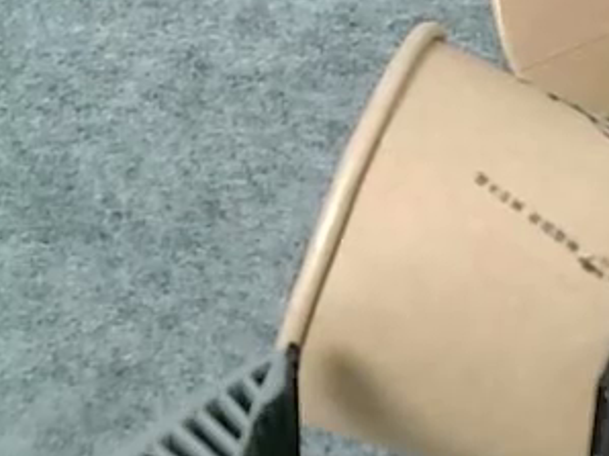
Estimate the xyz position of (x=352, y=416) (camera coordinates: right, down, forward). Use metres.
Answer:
(0.007, 0.028, 0.136)

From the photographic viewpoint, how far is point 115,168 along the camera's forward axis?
0.211m

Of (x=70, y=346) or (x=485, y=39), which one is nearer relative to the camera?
(x=70, y=346)

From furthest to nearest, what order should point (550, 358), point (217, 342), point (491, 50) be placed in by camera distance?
1. point (491, 50)
2. point (217, 342)
3. point (550, 358)

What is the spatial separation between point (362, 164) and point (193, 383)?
0.250ft

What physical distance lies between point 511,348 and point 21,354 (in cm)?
10.9

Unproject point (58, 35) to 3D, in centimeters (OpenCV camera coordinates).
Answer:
(-6.0, -4.7, 23.2)

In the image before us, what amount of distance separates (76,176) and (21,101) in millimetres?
27

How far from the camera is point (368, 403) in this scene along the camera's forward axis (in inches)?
5.23

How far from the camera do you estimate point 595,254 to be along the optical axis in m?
0.122

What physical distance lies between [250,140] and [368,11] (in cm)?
4.7

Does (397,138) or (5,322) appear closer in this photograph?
(397,138)

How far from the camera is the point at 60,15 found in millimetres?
236

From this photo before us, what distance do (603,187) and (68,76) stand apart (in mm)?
143

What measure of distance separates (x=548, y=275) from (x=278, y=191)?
91mm

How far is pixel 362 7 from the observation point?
227 millimetres

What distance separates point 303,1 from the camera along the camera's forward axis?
23.0cm

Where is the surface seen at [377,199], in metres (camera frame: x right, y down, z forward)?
(0.010, -0.004, 0.125)

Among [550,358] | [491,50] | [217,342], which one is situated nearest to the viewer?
[550,358]

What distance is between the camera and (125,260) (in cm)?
19.9

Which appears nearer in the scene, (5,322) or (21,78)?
(5,322)

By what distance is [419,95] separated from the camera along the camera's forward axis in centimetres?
12.8

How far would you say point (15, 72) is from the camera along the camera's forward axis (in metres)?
0.228
